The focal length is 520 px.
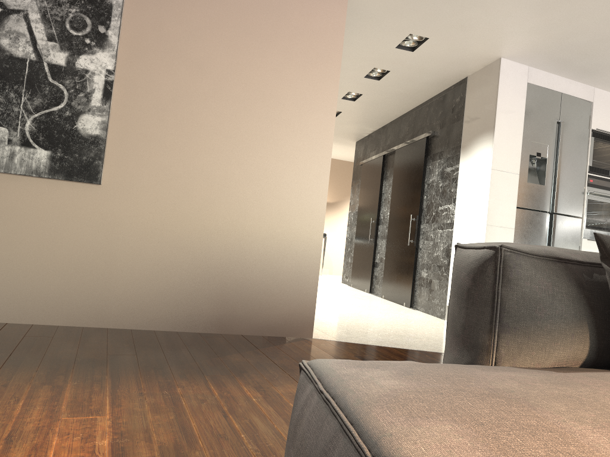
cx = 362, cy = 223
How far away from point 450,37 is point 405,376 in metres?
4.02

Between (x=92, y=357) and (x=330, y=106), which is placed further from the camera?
(x=330, y=106)

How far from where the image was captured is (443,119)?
5826 millimetres

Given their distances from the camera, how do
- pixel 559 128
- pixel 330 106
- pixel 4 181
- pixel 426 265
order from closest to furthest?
pixel 4 181
pixel 330 106
pixel 559 128
pixel 426 265

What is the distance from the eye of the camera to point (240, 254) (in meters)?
3.39

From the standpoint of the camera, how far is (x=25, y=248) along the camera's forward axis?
3047mm

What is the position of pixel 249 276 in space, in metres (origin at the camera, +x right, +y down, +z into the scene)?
(-0.74, 0.35, 3.41)

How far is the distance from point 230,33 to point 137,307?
1.84 m

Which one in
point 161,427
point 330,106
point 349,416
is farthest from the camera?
point 330,106

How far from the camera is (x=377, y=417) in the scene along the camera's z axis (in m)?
0.75

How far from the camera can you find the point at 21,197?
304 cm

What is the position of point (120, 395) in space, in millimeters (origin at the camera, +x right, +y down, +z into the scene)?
(-900, 640, 1947)

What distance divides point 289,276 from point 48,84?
6.02ft

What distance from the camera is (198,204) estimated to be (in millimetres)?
3324

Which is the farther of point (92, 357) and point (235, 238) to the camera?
point (235, 238)

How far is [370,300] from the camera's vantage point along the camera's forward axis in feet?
21.5

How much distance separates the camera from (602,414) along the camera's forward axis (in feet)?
2.64

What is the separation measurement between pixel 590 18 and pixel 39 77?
372 cm

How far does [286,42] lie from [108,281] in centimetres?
190

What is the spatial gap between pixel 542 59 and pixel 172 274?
3.66 metres

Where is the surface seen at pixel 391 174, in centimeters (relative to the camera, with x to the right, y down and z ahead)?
(40, -69, 728)

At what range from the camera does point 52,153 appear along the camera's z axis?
10.1 feet

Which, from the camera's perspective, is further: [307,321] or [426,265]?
[426,265]
